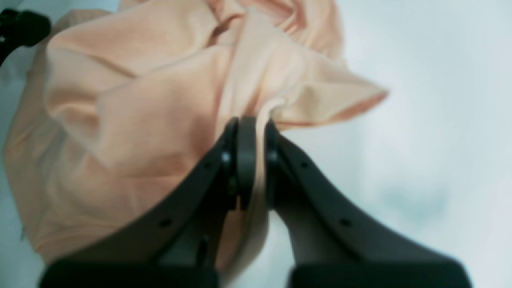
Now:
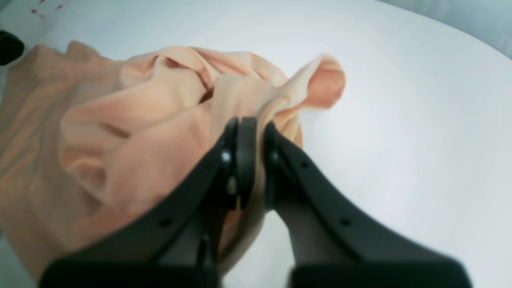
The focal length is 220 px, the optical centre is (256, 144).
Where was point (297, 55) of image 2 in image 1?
out of view
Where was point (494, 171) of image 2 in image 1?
out of view
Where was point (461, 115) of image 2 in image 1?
out of view
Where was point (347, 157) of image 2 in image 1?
[442, 105]
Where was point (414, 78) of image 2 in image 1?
out of view
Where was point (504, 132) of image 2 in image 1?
out of view
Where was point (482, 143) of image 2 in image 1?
out of view
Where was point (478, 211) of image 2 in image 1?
out of view
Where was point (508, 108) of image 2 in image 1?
out of view
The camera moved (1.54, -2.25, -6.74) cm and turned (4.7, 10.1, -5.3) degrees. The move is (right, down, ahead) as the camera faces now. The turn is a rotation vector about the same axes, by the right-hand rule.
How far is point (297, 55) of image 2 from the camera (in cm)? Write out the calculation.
Match in image 1: out of view, so can't triangulate
Estimated depth: about 37.9 cm
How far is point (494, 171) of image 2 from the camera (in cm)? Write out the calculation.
Match in image 1: out of view, so can't triangulate
Estimated depth: about 29.6 cm
